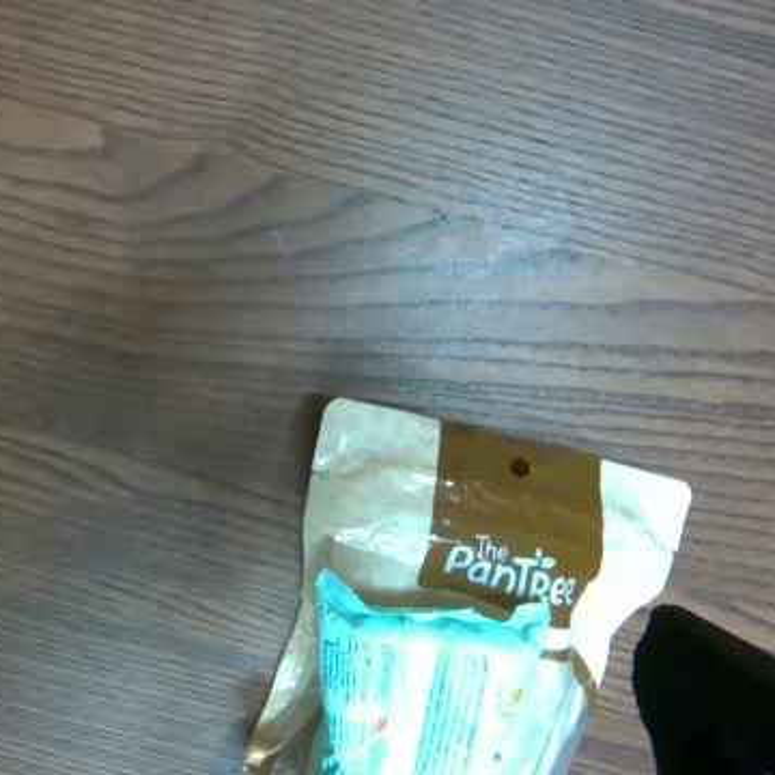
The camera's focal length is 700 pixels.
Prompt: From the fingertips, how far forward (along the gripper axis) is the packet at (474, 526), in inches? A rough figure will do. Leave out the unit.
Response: 5

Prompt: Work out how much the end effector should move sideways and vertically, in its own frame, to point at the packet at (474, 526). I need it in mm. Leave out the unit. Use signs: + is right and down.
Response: [+62, +78]

